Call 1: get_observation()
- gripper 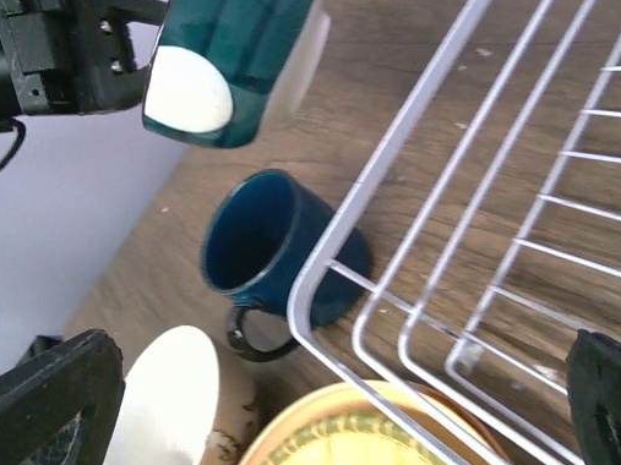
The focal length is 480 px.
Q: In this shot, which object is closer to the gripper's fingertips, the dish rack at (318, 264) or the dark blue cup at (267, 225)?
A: The dish rack.
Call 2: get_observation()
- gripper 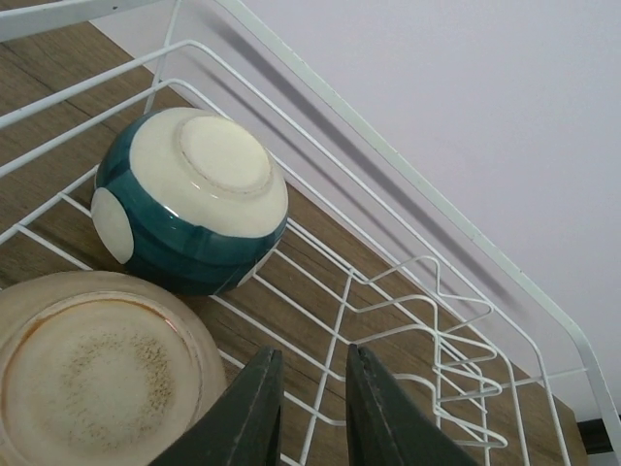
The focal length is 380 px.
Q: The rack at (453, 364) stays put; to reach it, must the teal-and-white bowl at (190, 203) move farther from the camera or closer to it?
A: Farther.
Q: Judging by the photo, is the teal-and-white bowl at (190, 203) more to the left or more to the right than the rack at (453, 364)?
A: Left.
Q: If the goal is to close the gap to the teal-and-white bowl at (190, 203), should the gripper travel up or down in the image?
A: Up.
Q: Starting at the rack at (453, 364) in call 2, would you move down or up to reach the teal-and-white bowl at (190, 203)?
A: Up.
